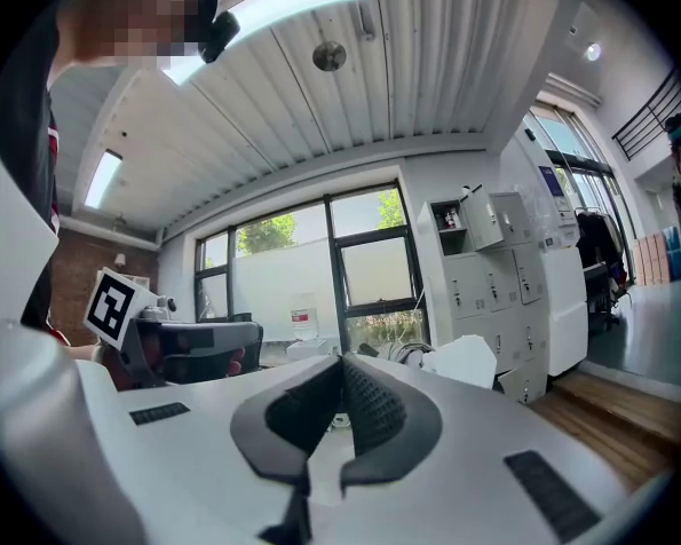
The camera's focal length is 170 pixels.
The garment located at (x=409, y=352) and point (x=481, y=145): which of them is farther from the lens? point (x=481, y=145)
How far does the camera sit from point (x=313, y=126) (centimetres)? around 157.7 centimetres
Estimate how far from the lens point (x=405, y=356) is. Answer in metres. around 0.366 metres
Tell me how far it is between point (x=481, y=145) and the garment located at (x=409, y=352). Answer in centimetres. around 288.0 centimetres
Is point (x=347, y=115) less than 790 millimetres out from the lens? nope
